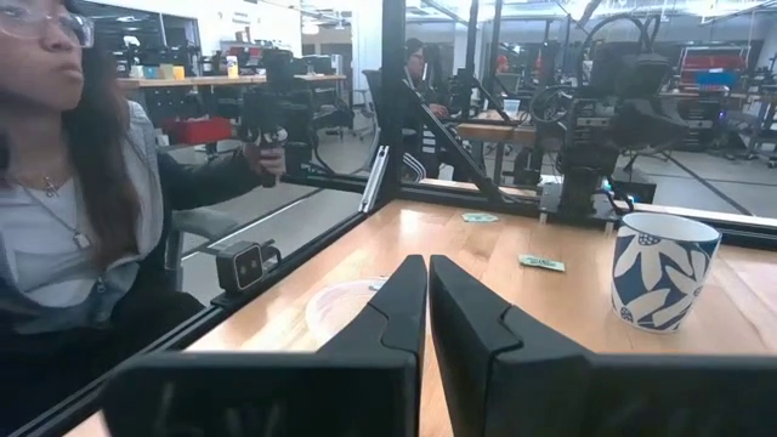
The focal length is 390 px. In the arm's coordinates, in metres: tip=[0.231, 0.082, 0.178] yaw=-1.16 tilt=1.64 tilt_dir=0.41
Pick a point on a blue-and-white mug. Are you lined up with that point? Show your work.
Blue-and-white mug: pixel (668, 244)
Going straight down, the gripper lands: below the picture
Offset right in the picture: about 0.253 m
Offset up in the picture: about 0.243 m
Picture right, in the arm's axes = (cos(yaw), sin(yaw)) = (cos(-1.16), sin(-1.16)) = (0.399, -0.917)
Picture up, in the arm's axes = (-sin(yaw), cos(yaw)) = (0.917, 0.399)
Move = offset right * picture right + offset up * picture up = 0.253 * (0.399, -0.917) + 0.243 * (0.917, 0.399) = (0.324, -0.135) m
Goal = tip + move = (0.231, 0.082) + (0.324, -0.135) = (0.555, -0.053) m
Distance to move = sqrt(0.324^2 + (-0.135)^2) = 0.351 m
Lined up (within 0.02 m)? 0.351 >= 0.02, so no
